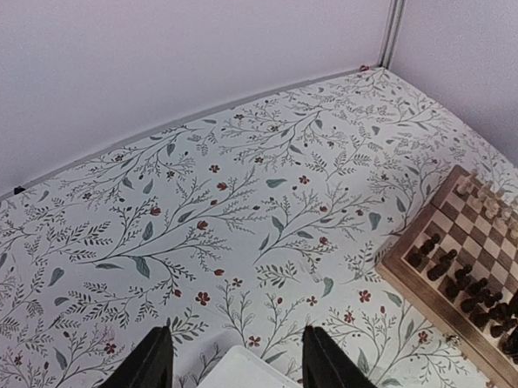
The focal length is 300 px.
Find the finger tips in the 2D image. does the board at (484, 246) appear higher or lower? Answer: In the 2D image, the board at (484, 246) appears higher than the finger tips.
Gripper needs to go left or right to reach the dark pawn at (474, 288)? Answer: Hmm, right.
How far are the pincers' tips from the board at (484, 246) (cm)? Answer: I'd put it at 43.5 cm.
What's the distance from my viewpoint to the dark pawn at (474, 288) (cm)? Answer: That's 28.4 cm.
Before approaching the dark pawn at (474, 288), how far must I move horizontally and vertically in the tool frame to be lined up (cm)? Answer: Shift 30.7 cm to the right and 14.9 cm down.
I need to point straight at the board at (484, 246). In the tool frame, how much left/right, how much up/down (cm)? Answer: The sideways and vertical offset from the gripper's axis to the board at (484, 246) is 36.4 cm to the right and 12.8 cm down.
